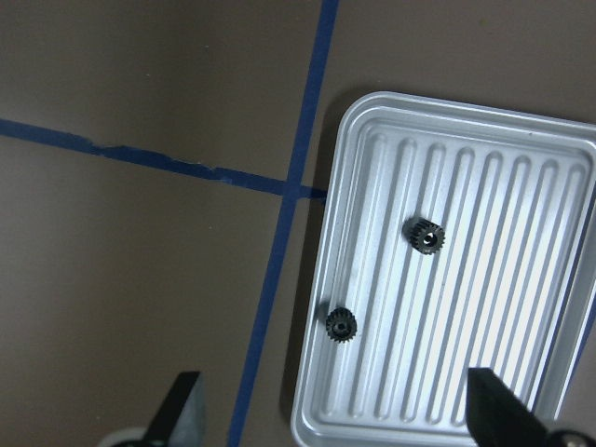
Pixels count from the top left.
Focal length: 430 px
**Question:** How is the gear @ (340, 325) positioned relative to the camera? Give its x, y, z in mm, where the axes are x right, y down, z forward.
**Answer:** (28, 71, 304)

